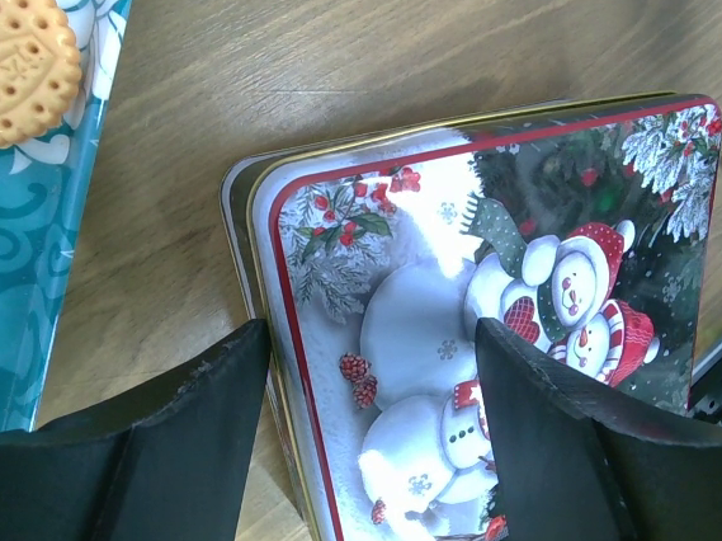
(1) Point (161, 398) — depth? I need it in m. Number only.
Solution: 0.089
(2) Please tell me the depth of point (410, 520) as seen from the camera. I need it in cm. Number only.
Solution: 15.2
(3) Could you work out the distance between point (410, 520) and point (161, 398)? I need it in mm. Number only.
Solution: 97
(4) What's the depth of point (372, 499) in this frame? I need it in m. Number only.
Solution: 0.144
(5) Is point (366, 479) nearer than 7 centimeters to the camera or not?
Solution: nope
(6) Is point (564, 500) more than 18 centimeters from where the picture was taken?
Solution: nope
